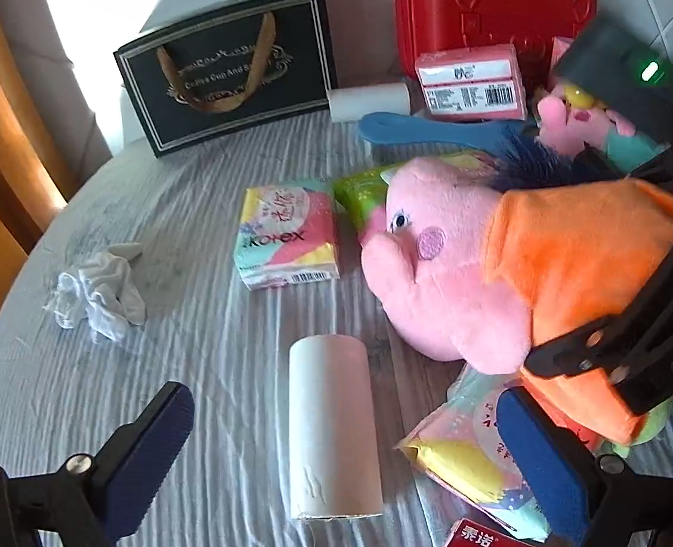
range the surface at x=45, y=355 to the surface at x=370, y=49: 610 millimetres
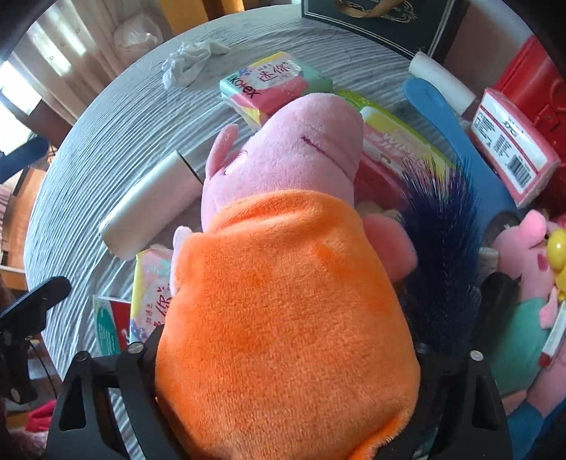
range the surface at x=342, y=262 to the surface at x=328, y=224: 13 millimetres
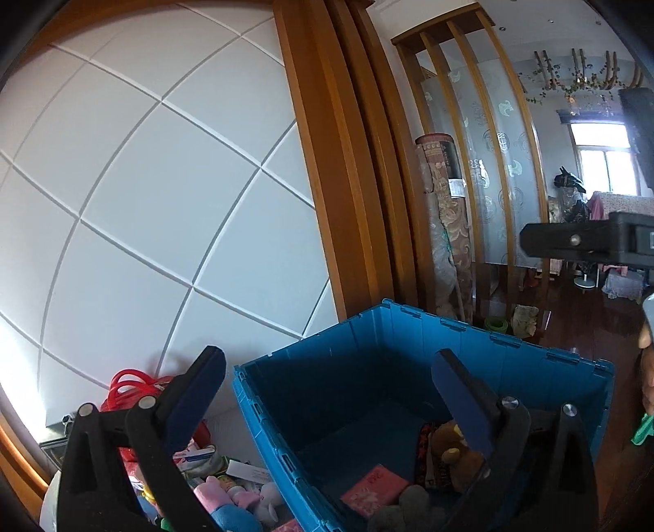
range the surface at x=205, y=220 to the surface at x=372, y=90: 774 millimetres
